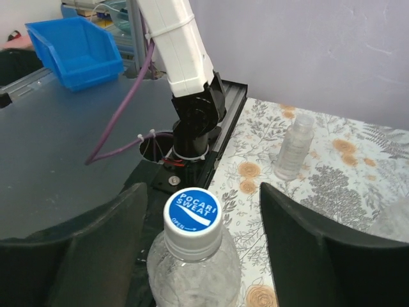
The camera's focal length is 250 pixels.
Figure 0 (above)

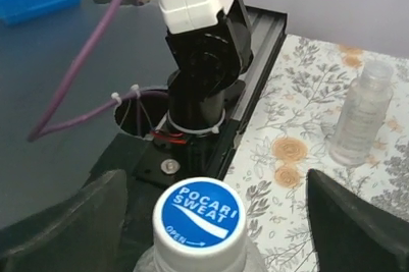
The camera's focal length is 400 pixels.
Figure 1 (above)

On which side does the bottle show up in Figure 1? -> right
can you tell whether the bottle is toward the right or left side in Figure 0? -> right
